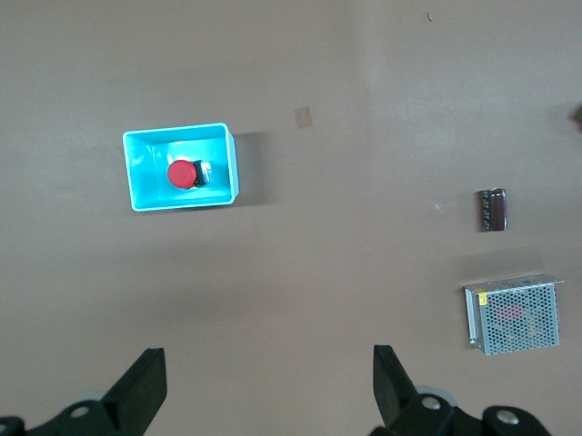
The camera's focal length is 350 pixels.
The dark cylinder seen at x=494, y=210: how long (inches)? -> Approx. 2.4 in.
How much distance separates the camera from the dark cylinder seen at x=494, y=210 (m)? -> Approx. 0.514 m.
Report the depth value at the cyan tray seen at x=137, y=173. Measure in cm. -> Approx. 49.4 cm.
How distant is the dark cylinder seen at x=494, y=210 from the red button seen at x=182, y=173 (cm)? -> Approx. 44.7 cm.
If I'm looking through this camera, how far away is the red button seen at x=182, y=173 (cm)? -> Approx. 46.7 cm.
